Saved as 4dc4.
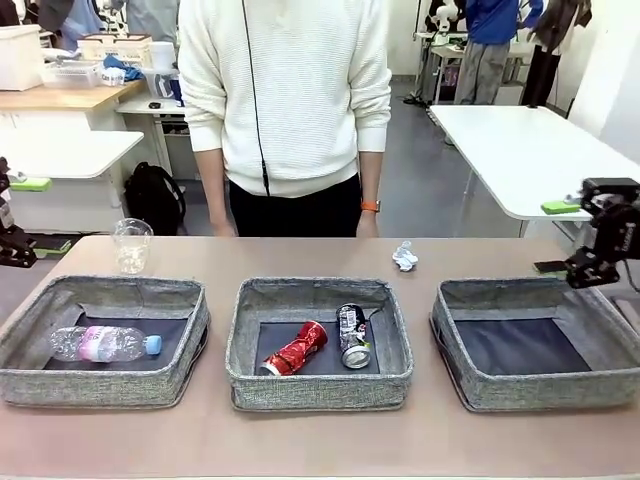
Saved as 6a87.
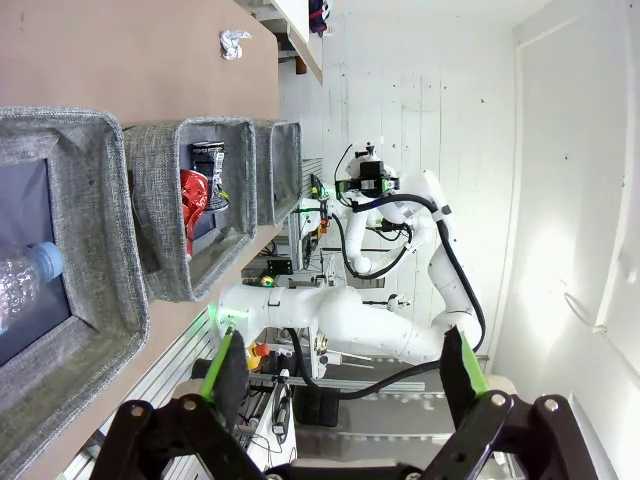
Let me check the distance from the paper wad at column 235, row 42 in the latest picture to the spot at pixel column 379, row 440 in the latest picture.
Around 326.9 centimeters

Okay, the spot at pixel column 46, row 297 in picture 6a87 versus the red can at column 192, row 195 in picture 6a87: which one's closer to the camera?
The spot at pixel column 46, row 297 in picture 6a87

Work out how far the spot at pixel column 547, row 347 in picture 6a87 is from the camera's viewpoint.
Around 248.7 centimeters

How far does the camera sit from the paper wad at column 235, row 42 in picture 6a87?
Around 62.8 centimeters

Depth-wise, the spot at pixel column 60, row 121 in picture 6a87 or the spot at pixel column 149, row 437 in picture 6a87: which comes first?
The spot at pixel column 149, row 437 in picture 6a87

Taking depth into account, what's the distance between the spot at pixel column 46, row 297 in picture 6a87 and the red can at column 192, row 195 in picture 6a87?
Around 25.6 centimeters

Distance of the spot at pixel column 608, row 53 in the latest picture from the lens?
Around 142.2 centimeters

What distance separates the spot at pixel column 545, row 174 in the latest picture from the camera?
Around 252.5 centimeters

